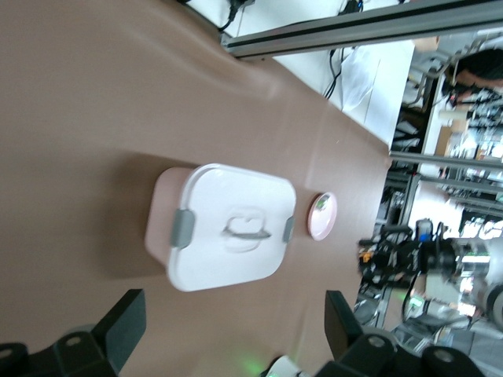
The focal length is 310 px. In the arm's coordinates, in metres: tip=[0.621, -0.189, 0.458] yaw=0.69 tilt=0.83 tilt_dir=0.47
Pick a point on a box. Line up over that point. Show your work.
Box: pixel (228, 228)
Where the gripper would land: (31, 186)
Offset right in the picture ~ 0.271 m
Offset up in the picture ~ -0.111 m
Picture right, in the arm's axes = (cos(yaw), sin(yaw)) = (cos(0.69), sin(0.69)) = (0.771, 0.637)
Picture up, in the arm's axes = (-sin(yaw), cos(yaw)) = (-0.637, 0.771)
Move = offset right * picture right + offset up * picture up = 0.271 * (0.771, 0.637) + (-0.111) * (-0.637, 0.771) = (0.280, 0.087) m
Goal = tip + move = (0.621, -0.189) + (0.280, 0.087) = (0.901, -0.102) m
Length of the move = sqrt(0.280**2 + 0.087**2) = 0.293 m
Lined up to begin with (within 0.02 m)? 0.293 >= 0.02, so no
